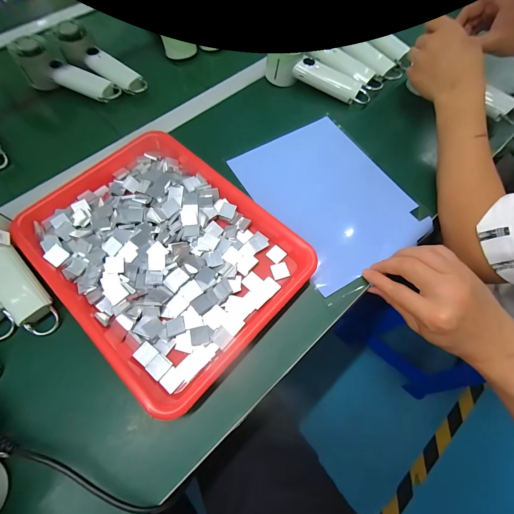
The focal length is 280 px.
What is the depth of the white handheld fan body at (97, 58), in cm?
49.8
